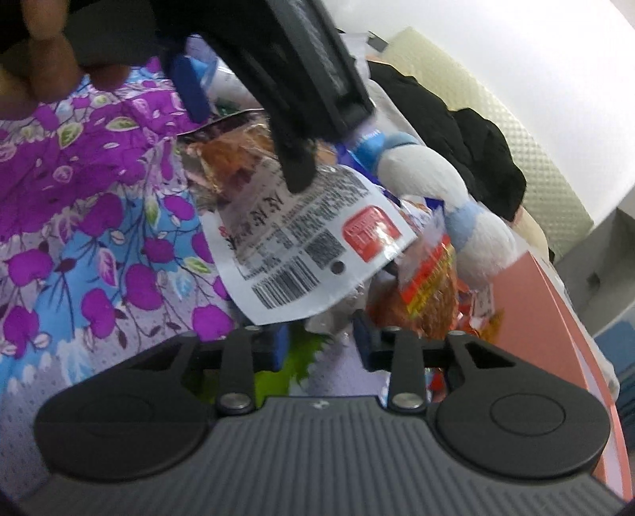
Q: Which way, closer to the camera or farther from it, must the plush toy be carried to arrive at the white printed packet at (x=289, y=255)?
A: closer
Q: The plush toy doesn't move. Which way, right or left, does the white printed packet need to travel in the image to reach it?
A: right
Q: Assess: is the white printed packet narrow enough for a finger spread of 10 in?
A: yes
